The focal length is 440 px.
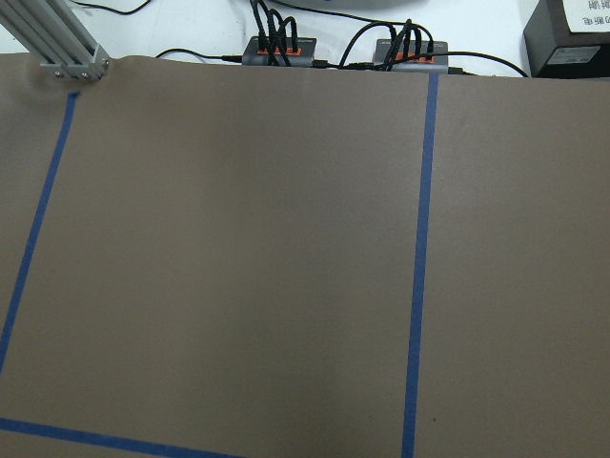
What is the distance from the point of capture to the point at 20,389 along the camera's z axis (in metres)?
0.420

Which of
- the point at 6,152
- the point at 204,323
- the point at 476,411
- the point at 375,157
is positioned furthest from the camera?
the point at 6,152

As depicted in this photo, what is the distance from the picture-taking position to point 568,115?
0.445 m

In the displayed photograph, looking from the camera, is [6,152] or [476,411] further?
[6,152]

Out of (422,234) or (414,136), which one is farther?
(414,136)

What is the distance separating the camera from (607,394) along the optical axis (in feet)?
1.223

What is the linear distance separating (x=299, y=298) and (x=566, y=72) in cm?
44.0

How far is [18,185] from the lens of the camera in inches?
19.01

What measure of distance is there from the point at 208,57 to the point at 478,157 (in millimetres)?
400

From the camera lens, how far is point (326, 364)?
0.401 m

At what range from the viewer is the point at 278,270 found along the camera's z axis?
0.429 metres

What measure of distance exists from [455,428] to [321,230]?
212 millimetres

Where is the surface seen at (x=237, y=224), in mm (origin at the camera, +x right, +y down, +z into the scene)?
(-68, -3, 446)

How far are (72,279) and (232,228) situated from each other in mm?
170

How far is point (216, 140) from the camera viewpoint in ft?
1.558

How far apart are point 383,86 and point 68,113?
357 millimetres

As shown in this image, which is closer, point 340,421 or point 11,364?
point 340,421

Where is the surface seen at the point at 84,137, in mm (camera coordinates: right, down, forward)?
(-247, -100, 491)

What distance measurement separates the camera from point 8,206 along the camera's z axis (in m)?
0.477

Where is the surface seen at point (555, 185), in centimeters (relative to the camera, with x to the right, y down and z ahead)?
(24.3, -4.1, 42.7)

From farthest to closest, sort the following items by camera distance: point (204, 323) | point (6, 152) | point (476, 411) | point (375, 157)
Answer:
point (6, 152)
point (375, 157)
point (204, 323)
point (476, 411)

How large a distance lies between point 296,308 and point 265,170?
14.7cm

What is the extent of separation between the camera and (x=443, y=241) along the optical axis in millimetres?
422
